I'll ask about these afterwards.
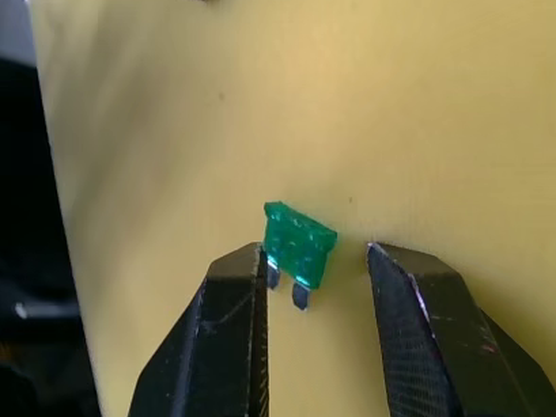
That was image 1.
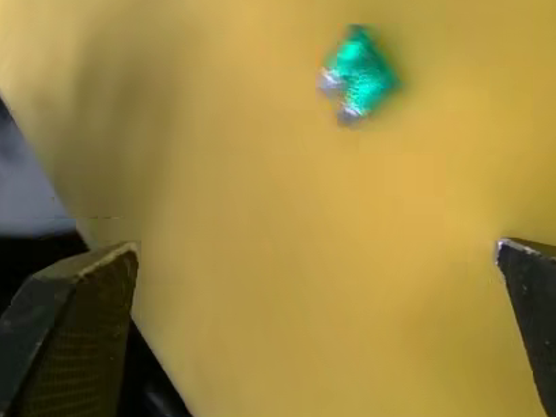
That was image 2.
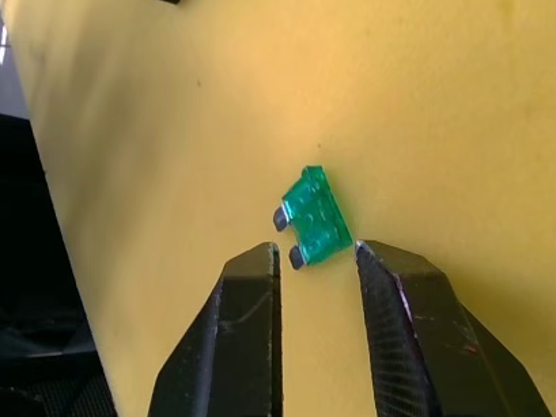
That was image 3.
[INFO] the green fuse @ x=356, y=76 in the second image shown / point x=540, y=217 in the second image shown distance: 0.048 m
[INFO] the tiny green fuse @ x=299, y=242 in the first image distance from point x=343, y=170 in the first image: 0.017 m
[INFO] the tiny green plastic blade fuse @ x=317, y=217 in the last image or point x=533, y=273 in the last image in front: point x=533, y=273 in the last image
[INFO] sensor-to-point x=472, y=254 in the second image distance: 0.106 m
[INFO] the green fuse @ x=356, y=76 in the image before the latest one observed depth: 0.118 m
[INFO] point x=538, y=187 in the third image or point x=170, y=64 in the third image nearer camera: point x=538, y=187 in the third image
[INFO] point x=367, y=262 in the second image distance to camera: 0.126 m
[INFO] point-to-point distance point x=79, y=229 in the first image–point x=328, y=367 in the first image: 0.158 m
